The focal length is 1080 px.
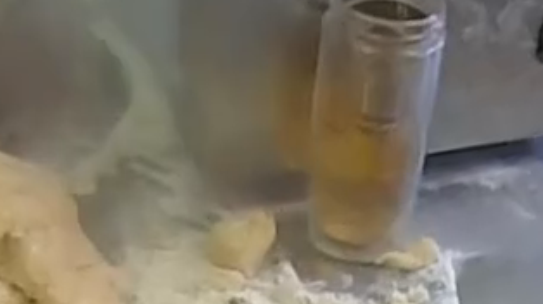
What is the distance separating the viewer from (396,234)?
29.01 inches

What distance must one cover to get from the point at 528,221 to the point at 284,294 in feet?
0.707

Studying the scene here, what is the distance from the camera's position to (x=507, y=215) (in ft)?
2.613

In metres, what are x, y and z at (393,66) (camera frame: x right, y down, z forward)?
(0.075, -0.053, 0.663)

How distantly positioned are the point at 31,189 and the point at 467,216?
32.9 centimetres

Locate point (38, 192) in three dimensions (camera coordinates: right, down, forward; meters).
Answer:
(-0.134, 0.024, 0.629)

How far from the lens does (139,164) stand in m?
0.819

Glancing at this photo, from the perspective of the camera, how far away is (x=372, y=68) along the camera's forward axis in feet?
2.183

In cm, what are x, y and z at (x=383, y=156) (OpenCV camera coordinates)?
(7.3, 0.3, 69.9)

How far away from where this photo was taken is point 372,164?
0.702 m

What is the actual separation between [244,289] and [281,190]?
0.121 meters

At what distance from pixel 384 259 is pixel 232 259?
10.7cm

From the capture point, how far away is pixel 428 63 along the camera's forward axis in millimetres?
660

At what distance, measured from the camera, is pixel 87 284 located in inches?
24.28

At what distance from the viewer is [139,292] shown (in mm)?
691

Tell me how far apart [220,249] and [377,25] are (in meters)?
0.178

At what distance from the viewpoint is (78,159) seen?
32.27 inches
